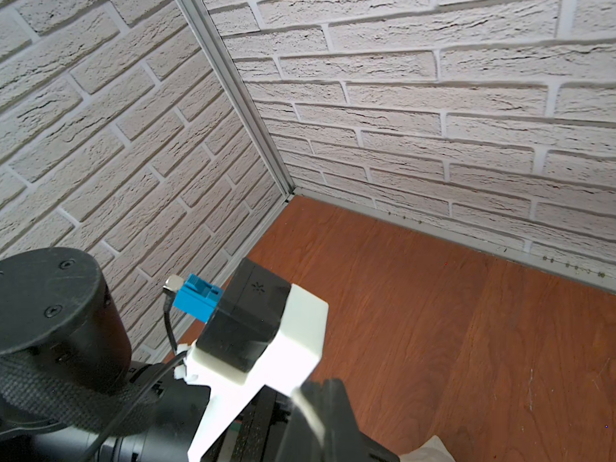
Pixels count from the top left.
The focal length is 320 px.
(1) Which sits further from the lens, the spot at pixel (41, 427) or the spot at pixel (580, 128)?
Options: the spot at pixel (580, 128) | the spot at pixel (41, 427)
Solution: the spot at pixel (580, 128)
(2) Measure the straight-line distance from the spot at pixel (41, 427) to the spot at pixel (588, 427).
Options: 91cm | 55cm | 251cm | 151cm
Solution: 55cm
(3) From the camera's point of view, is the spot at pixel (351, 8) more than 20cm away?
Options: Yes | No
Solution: Yes
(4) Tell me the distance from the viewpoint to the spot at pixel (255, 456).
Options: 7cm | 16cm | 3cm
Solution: 16cm
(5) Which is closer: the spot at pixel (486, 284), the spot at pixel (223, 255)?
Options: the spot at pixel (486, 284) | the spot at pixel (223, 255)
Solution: the spot at pixel (486, 284)
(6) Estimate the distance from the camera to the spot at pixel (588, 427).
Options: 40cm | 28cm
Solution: 40cm
